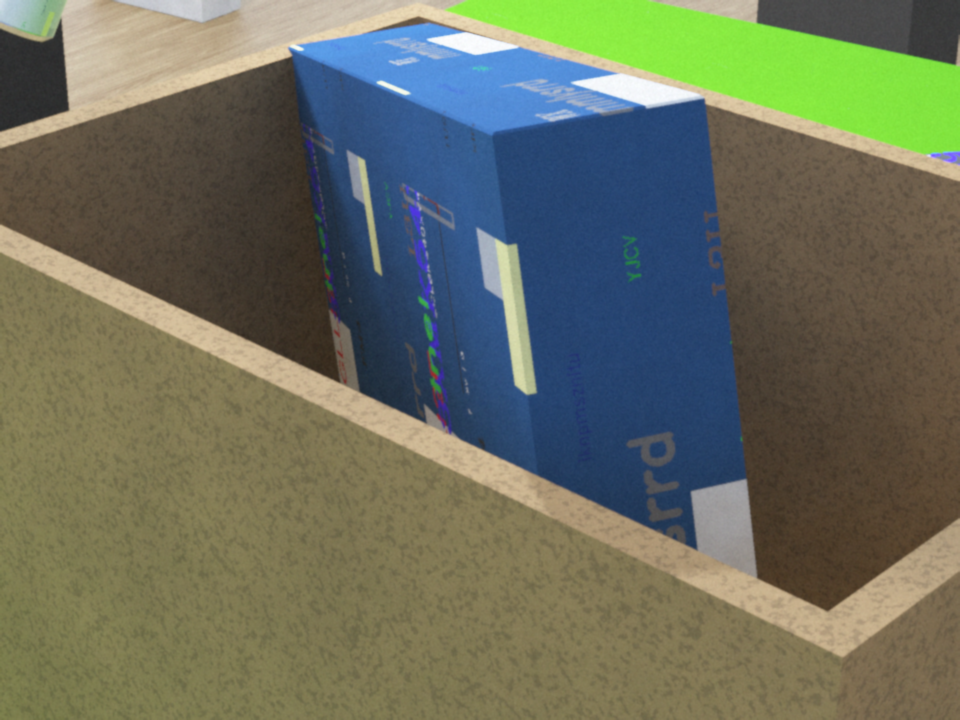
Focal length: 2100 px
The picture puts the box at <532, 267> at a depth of 52.7 cm.
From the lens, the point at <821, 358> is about 74.3 cm away.
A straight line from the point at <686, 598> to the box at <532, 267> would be 10.1 cm long.
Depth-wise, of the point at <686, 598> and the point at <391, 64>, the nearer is the point at <686, 598>.
